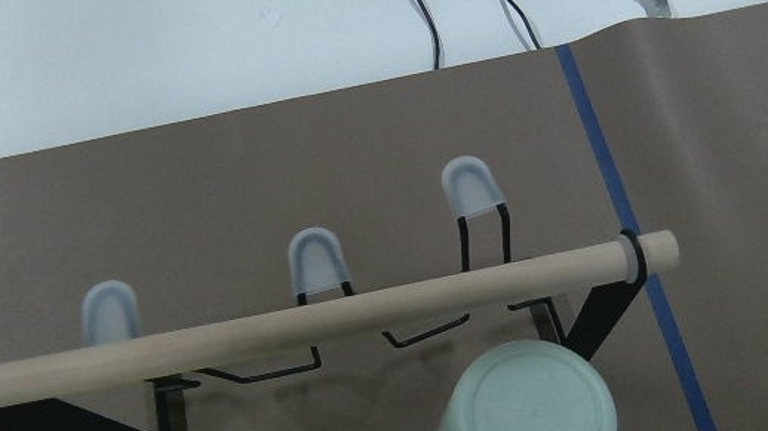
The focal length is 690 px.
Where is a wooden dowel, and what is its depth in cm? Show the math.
Location: (264, 335)
Opposite edges: (297, 307), (305, 345)
Span in pixels = √((305 - 297)² + (345 - 307)²) = 39 px
Physical span ≈ 1.2 cm
Distance = focal length · physical span / span in pixels = 690 · 1.2 / 39 = 21.2 cm
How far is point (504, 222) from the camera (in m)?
0.428
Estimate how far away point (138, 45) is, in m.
0.614
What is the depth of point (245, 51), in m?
0.612
